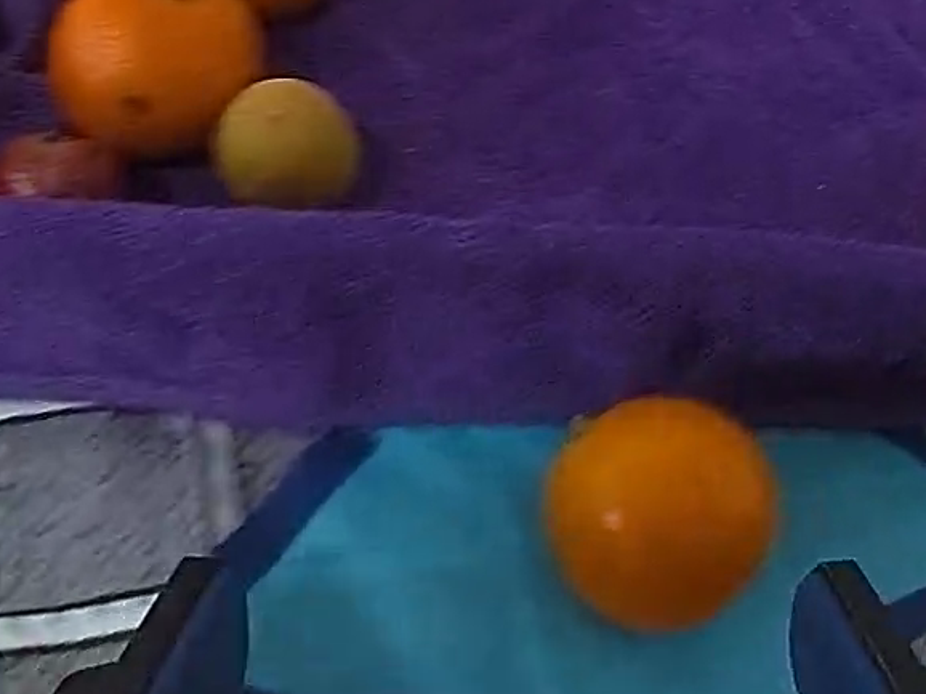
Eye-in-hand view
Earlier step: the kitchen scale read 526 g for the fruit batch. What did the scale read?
The scale read 526 g.
Tell me how wide the loose orange located at (662,510) is. Answer in centimetres. Round it. Answer in JSON.
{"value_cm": 3}
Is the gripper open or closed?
Open
Compare the loose orange located at (662,510) with the greenish fruit located at (285,145): which one is closer to the camera? Answer in JSON.
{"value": "loose orange"}
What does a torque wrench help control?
It helps control how tightly a bolt or nut is fastened.
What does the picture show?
An orange fruit sits on a teal surface between the gripper's fingers, with more fruit on a purple cloth behind it.
